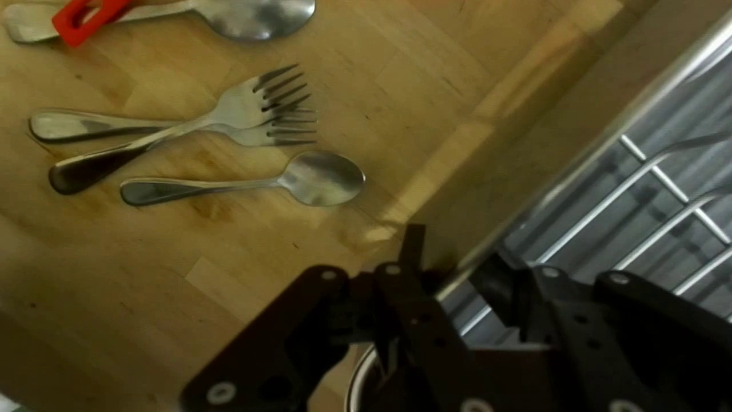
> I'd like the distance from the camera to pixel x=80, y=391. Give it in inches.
12.8 in
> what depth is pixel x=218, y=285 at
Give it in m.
0.291 m
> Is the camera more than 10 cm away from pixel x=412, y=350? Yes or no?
no
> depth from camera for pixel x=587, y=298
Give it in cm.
11.8 cm
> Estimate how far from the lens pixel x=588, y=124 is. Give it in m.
0.144 m
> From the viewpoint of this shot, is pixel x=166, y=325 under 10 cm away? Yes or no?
no
